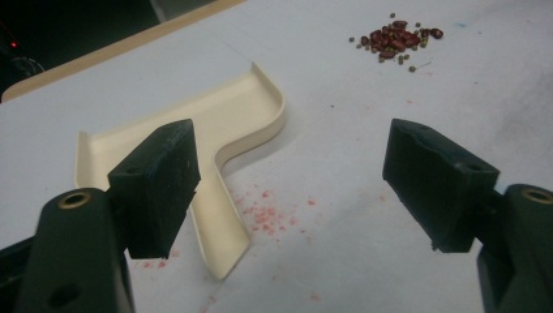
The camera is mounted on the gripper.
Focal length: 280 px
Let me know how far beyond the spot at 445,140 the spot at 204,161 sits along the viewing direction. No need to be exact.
0.14 m

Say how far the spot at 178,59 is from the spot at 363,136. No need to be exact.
0.24 m

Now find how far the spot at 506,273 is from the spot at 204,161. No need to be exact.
0.20 m

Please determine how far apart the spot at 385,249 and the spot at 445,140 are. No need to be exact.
0.09 m

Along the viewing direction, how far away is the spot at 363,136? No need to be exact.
0.22 m

